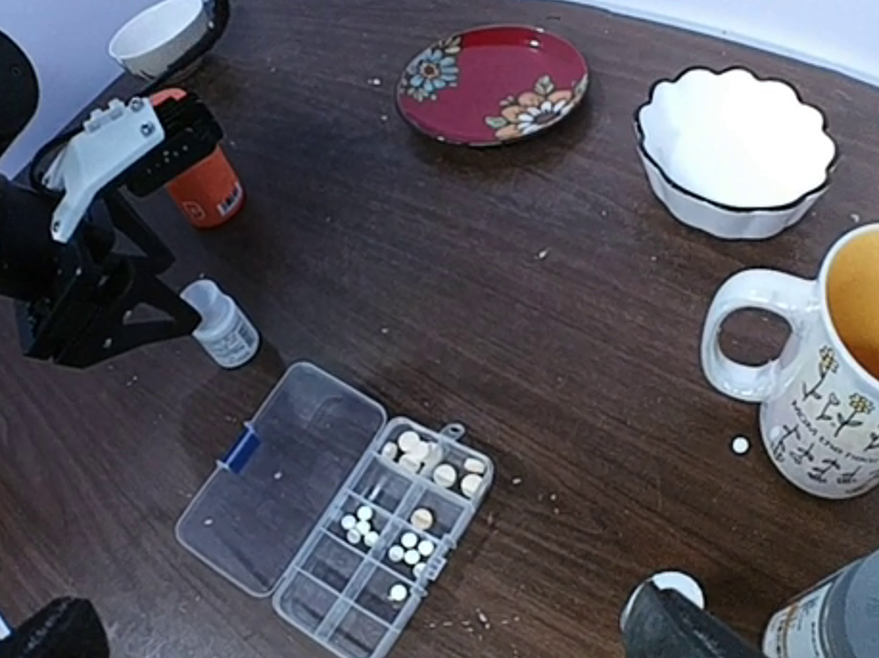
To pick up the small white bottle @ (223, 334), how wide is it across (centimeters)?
Around 3 centimeters, I'd say.
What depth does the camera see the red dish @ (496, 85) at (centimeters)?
Looks like 51 centimeters.
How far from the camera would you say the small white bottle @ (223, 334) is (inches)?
Roughly 16 inches from the viewpoint.
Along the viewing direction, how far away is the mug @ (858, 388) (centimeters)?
19 centimeters, roughly.
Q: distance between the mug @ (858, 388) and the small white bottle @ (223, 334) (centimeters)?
Roughly 34 centimeters.
